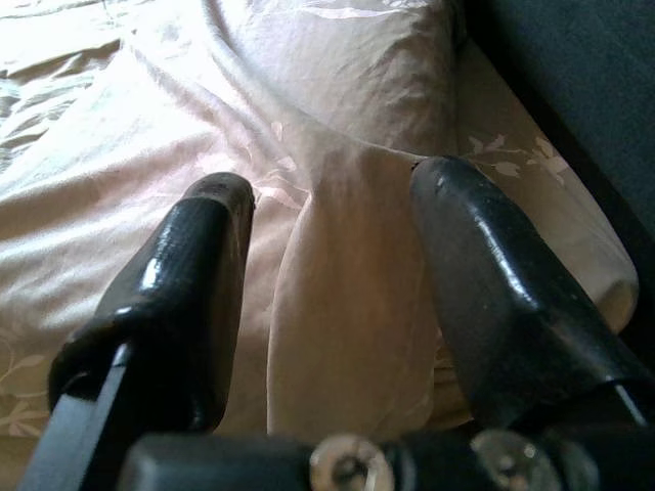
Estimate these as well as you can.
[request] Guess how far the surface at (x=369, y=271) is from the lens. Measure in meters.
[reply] 0.197 m
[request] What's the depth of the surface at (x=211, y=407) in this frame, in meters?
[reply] 0.068 m
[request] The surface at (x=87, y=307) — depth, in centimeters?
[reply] 22.3 cm
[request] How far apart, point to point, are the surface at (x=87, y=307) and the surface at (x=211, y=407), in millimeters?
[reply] 190 mm
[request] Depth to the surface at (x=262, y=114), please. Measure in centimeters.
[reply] 26.9 cm
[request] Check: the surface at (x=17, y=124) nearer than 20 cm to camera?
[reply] No
